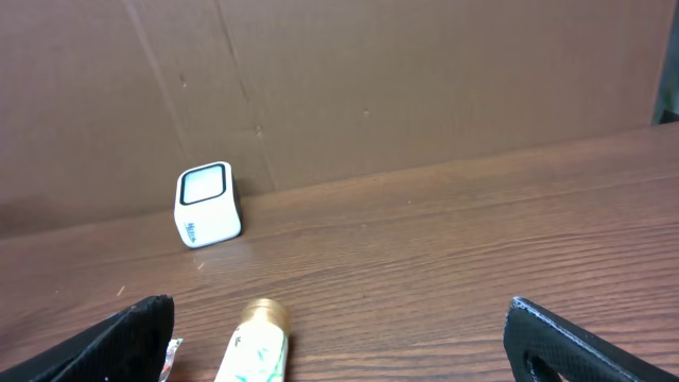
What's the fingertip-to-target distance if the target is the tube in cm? I estimate 20.3 cm.
